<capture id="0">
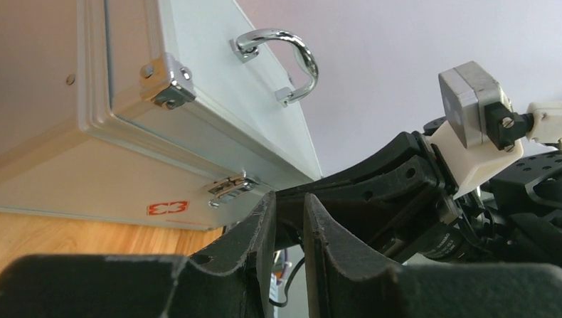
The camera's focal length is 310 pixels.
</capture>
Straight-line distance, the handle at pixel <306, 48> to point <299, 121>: 11.3 centimetres.
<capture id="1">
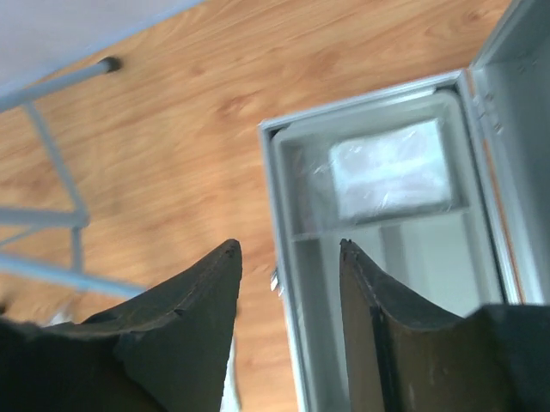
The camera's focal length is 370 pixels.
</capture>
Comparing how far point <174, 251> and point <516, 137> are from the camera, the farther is point <174, 251>.
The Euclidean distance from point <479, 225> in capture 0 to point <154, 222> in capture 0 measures 27.5 centimetres.
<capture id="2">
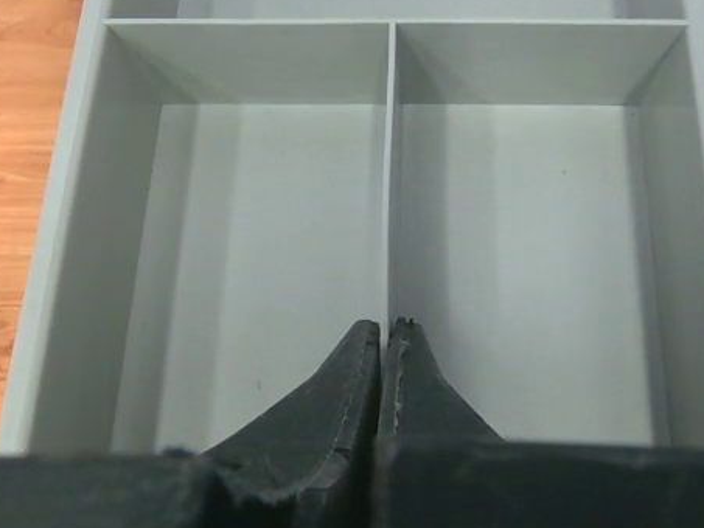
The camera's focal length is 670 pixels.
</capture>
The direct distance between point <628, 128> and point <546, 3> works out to 4.0 centimetres.
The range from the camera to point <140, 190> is 17.0 centimetres.
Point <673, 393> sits 14.5 centimetres from the camera.
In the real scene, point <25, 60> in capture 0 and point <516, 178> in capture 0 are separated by 34.9 centimetres, point to point.
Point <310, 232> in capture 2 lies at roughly 16.9 centimetres from the camera.
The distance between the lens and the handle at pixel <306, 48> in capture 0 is 23.6 centimetres.
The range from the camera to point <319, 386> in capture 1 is 27.7 centimetres.
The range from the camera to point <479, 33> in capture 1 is 35.6 centimetres.
